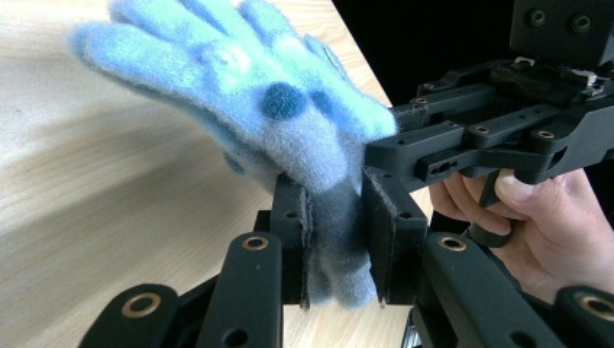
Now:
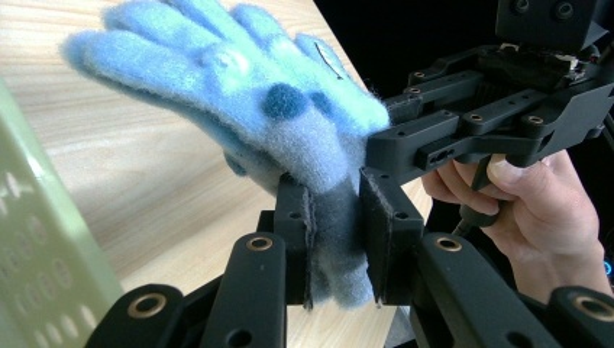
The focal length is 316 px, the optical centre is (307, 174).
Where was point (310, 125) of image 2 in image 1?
moved
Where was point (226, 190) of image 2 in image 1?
[74, 200]
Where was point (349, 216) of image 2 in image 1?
moved
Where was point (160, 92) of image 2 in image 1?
moved
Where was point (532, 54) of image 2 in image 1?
moved
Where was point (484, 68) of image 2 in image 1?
moved
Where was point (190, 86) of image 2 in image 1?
moved
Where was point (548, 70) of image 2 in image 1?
moved
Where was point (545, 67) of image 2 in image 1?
moved
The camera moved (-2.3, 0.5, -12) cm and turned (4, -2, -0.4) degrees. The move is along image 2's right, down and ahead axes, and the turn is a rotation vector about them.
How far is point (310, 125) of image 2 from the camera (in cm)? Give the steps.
In image 1: it moved, so can't triangulate
Depth ~ 8.6 cm
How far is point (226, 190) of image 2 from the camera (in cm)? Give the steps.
In image 1: (74, 200)
Lens distortion: small
Corrected for the turn = (74, 200) rotated by (-4, 2, 0.4) degrees = (89, 220)
Parallax in x = 89 - 226 = -137 px
Pixels from centre = 89 - 307 = -218 px
Depth = (focal length * move right - pixels from centre * move ahead) / parallax = (316 * (-2.3) - (-218) * (-12)) / (-137) = (-726.8 - 2616) / (-137) = -3342.8 / (-137) = 24.4 cm
